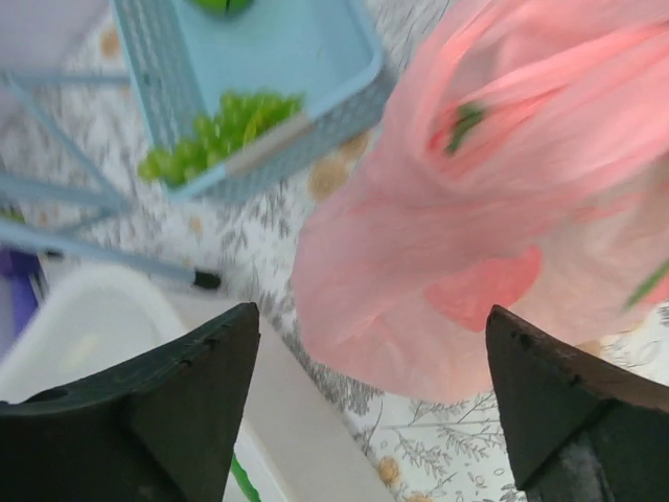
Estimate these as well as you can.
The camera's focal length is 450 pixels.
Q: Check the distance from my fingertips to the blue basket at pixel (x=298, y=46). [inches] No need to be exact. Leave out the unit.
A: 14
